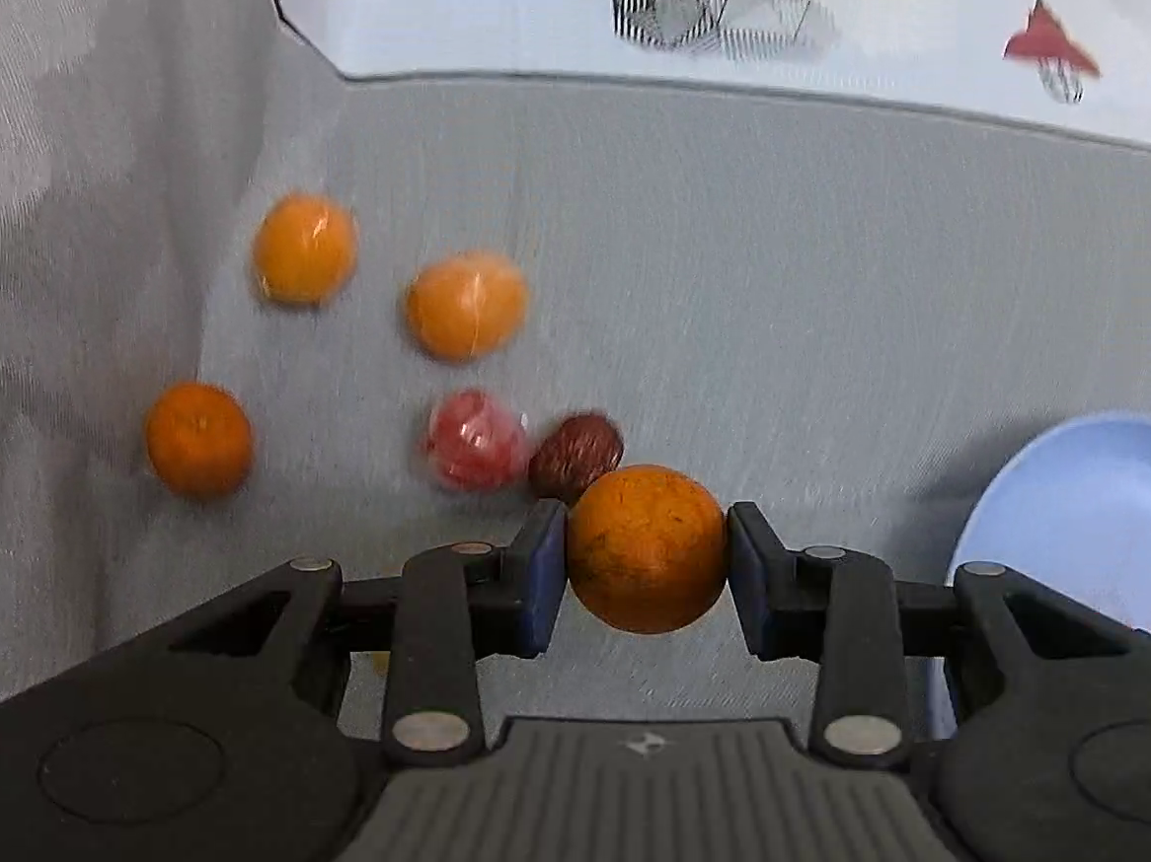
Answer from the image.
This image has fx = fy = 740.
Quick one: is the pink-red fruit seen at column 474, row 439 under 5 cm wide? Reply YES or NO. YES
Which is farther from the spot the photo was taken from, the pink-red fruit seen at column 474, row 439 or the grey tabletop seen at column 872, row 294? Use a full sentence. For the pink-red fruit seen at column 474, row 439 versus the grey tabletop, the deeper object is the grey tabletop.
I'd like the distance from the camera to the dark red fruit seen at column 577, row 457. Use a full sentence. Looking through the camera, the dark red fruit seen at column 577, row 457 is about 21.8 cm away.
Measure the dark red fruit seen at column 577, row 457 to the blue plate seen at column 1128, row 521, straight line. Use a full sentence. Taking depth into account, the dark red fruit seen at column 577, row 457 and the blue plate are 21.2 cm apart.
